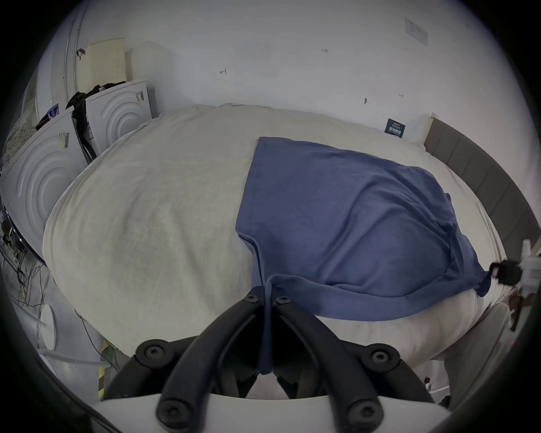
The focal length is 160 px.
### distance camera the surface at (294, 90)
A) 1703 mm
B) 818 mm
B)

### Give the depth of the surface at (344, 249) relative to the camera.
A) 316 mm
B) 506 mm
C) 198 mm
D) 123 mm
C)

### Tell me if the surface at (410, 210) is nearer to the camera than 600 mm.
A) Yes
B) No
A)

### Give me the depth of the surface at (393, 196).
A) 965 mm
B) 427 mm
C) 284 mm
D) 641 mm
C)

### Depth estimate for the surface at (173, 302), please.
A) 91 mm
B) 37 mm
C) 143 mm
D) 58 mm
C)

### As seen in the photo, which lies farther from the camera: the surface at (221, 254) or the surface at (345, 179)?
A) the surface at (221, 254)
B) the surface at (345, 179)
B)

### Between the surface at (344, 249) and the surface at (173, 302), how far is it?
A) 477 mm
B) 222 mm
B)

